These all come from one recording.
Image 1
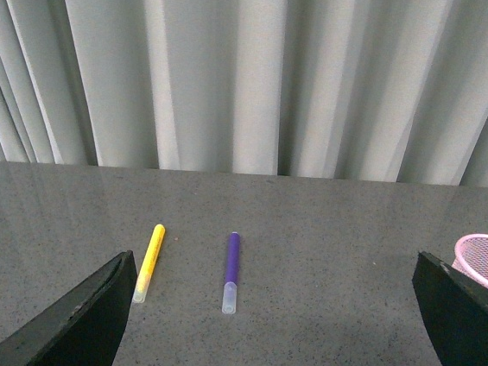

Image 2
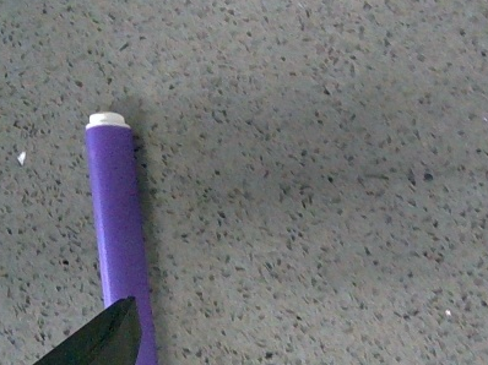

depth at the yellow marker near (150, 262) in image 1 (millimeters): 430
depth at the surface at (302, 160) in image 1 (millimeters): 670
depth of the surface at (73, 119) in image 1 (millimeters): 653
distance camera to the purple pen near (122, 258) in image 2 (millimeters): 164
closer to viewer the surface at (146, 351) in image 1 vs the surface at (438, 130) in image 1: surface at (146, 351) in image 1
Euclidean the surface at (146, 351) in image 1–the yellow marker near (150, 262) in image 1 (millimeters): 117
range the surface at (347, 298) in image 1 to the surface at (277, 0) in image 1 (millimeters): 435
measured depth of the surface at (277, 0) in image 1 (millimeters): 523
